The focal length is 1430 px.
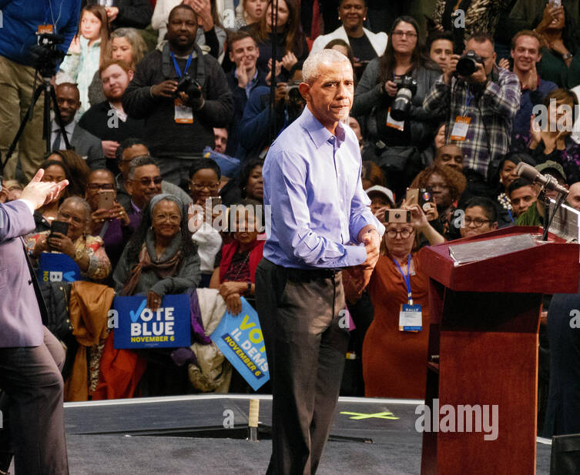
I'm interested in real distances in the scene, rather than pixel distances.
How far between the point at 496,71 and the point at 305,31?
185 cm

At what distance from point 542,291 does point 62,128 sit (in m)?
5.37

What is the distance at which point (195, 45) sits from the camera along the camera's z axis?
9.52m

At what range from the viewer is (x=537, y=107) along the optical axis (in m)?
9.49

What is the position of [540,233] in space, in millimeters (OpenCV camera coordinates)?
(852, -13, 4931)

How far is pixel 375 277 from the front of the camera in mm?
7947

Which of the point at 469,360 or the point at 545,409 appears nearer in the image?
the point at 469,360

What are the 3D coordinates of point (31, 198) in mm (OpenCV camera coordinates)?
(-880, -134, 4864)

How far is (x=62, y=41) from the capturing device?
919 centimetres

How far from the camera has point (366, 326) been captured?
8.27m

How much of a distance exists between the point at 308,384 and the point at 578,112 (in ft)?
17.2

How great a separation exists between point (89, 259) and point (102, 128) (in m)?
1.81

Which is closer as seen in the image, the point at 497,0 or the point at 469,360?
the point at 469,360

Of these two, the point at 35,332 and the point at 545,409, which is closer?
the point at 35,332

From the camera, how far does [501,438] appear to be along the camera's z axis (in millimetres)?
4681

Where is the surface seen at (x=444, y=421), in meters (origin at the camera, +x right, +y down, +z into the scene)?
(0.49, 0.59, 4.62)

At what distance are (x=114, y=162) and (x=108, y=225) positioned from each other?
3.36 ft

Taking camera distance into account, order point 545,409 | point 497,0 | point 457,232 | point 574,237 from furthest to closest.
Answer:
point 497,0
point 457,232
point 545,409
point 574,237

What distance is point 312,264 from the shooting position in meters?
4.64

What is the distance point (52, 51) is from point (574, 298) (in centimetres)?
429

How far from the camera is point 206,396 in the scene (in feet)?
25.7

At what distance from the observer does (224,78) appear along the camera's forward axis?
9.54 metres

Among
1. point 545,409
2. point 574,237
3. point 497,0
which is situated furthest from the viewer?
point 497,0
